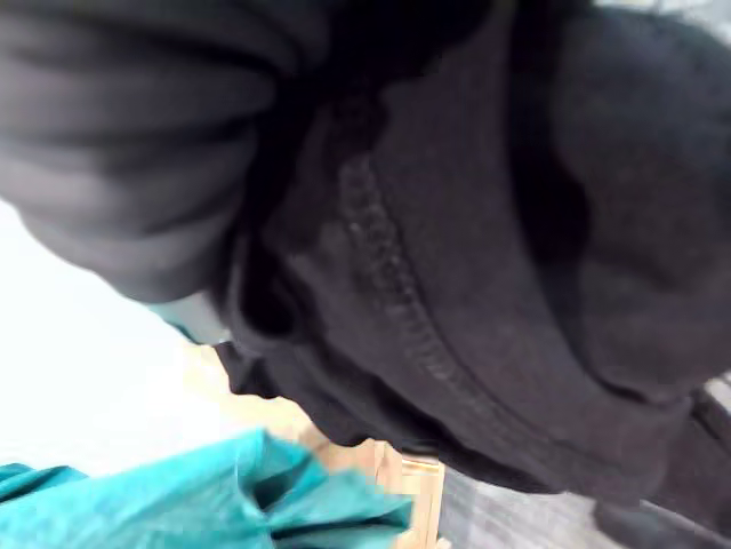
Judging by eye, point (90, 136) is 0.054 m from the camera.
The camera is separated from point (242, 188) by 0.082 m.
Comparing point (215, 181) and point (39, 125), the smaller distance from the camera belongs to point (39, 125).
The actual distance between point (215, 181) and point (39, 125) is close to 0.028 m.
